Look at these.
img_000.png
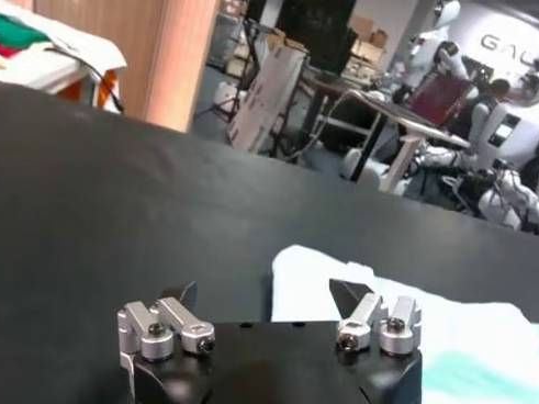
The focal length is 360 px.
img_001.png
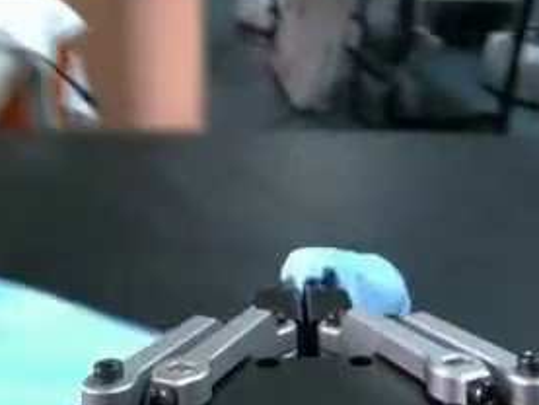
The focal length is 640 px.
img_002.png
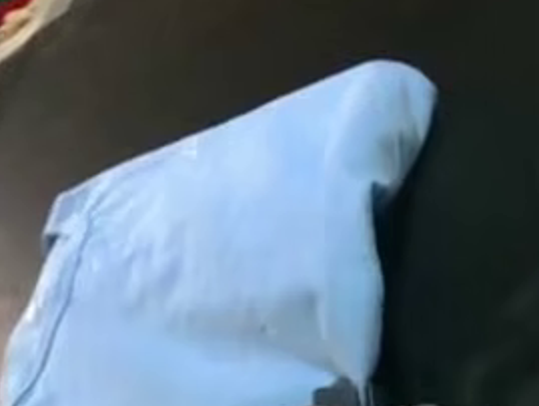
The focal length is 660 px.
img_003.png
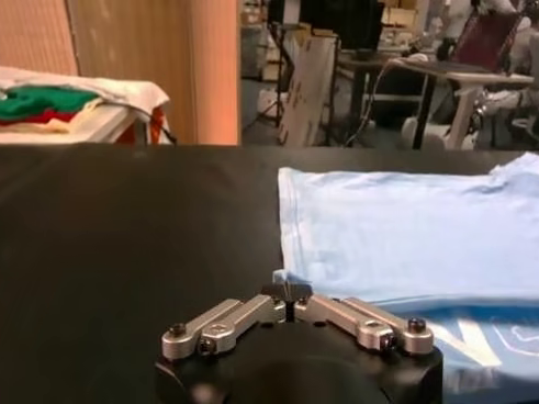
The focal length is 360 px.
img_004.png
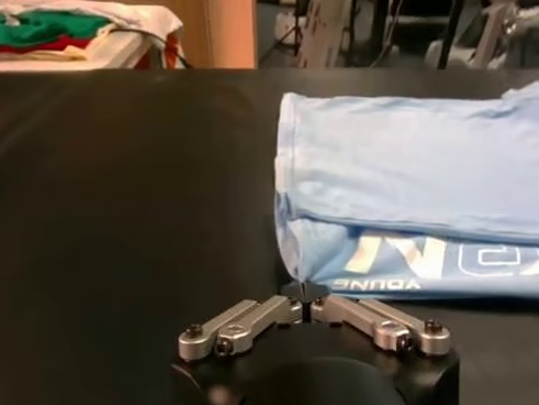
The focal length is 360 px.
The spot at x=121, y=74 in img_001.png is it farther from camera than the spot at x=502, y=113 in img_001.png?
No.
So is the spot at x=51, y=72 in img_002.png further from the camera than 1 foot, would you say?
Yes.
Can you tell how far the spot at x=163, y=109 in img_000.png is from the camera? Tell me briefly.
The depth is 5.4 feet.
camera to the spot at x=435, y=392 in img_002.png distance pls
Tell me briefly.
Around 0.7 feet.
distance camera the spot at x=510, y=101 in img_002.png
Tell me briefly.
Approximately 0.9 feet.
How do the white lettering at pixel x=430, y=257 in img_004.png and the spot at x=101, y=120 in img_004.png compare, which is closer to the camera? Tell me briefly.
The white lettering at pixel x=430, y=257 in img_004.png, it seems.
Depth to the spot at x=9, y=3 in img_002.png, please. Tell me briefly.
Roughly 2.9 feet from the viewpoint.
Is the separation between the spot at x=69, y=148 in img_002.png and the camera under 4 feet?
Yes.
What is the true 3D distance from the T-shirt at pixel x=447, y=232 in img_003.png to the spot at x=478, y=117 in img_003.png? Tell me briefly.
I'd say 6.2 feet.
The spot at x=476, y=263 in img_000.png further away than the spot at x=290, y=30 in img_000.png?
No.
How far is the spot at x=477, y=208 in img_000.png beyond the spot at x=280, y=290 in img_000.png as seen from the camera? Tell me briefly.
The spot at x=477, y=208 in img_000.png is 5.7 feet farther back.
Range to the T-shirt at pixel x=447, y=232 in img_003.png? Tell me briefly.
Roughly 1.2 feet from the viewpoint.
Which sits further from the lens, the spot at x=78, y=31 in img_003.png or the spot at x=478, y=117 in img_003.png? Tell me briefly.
The farther one is the spot at x=478, y=117 in img_003.png.
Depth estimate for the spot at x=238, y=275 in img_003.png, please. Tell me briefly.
1.0 feet from the camera.
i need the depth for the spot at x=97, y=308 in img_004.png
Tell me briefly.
Estimated at 0.8 feet.
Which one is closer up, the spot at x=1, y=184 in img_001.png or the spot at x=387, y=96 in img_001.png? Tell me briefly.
I'd say the spot at x=1, y=184 in img_001.png.
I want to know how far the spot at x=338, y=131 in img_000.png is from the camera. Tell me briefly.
The camera is 13.1 feet from the spot at x=338, y=131 in img_000.png.
